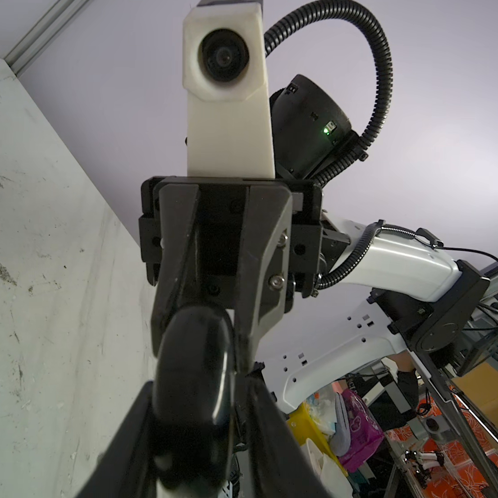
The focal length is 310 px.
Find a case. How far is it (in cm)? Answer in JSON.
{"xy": [194, 381], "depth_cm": 7.6}
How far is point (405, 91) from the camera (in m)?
0.645
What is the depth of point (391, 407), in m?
0.801
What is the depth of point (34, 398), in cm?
30.4
